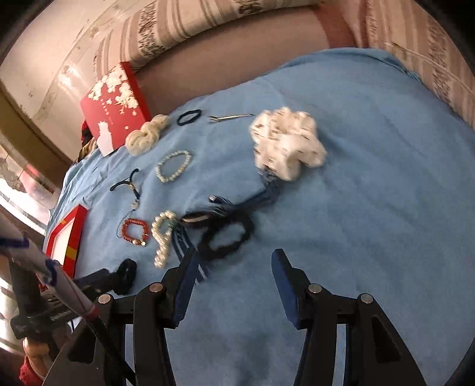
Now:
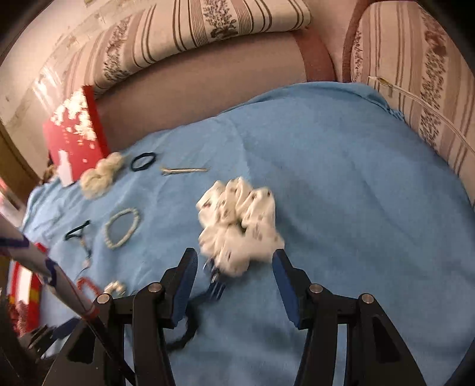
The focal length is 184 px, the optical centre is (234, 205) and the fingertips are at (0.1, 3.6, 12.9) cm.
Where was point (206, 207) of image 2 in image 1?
[258, 127]
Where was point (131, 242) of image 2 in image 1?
[183, 176]
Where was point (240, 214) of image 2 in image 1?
[288, 129]
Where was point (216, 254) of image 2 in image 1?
[270, 159]
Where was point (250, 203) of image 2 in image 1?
[295, 121]
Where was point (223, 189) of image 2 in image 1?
[271, 114]
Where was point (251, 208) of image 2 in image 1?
[297, 124]
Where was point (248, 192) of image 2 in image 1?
[292, 114]
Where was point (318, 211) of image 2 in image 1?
[351, 134]
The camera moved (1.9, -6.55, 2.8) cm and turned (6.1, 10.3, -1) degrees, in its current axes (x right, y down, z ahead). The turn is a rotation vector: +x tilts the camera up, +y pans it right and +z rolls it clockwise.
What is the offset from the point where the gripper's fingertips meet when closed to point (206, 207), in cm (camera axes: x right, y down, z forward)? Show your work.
Match in image 1: (258, 127)
Lens distortion: too large to triangulate
Depth ≈ 16.8 cm
Right of the camera = (x - centre x) × depth / focal length = (206 - 234) × 16.8 / 184 = -2.6 cm
Down from the camera = (y - centre y) × depth / focal length = (207 - 205) × 16.8 / 184 = 0.2 cm
Offset = (right, down, depth) - fingertips = (-2.6, 0.2, 16.8) - (0.1, 3.6, 12.9) = (-2.7, -3.4, 3.9) cm
Between the fingers? no
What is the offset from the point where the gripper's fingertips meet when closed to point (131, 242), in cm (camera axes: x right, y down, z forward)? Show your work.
Match in image 1: (183, 176)
Lens distortion: too large to triangulate
Depth ≈ 20.9 cm
Right of the camera ≈ -13.4 cm
Down from the camera ≈ 4.7 cm
Offset = (right, down, depth) - fingertips = (-13.4, 4.7, 20.9) - (0.1, 3.6, 12.9) = (-13.5, 1.1, 8.0) cm
Between the fingers? no
